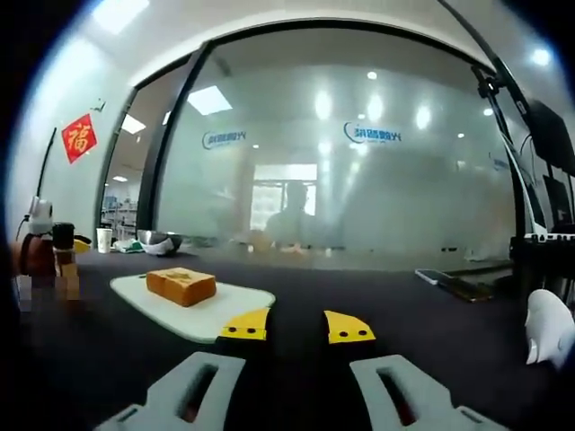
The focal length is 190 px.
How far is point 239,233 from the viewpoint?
736mm

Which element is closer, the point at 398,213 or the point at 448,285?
the point at 448,285

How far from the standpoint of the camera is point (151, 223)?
80.3 centimetres

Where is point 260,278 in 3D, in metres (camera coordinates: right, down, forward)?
(-0.083, 0.143, 0.432)

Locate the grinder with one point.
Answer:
[63,260]

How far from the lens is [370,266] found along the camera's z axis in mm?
638

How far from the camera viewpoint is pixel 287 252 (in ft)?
2.289

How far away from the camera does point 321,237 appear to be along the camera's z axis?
679 mm

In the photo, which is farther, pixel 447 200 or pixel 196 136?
pixel 196 136

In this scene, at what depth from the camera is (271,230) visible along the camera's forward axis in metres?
0.714

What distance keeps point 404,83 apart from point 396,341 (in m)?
1.036

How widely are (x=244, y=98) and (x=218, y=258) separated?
75.7 cm

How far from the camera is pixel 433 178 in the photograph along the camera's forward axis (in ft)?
1.989

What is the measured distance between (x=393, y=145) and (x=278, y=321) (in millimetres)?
729

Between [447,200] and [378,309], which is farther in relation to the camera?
[447,200]

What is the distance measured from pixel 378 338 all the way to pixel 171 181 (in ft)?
3.413

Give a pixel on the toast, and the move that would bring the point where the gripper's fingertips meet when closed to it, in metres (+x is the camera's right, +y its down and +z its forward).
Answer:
(181, 285), offset (-0.168, 0.038, 0.091)

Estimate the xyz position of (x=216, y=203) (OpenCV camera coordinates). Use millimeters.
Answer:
(-338, -67, 763)

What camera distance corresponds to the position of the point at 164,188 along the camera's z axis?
83.0 centimetres
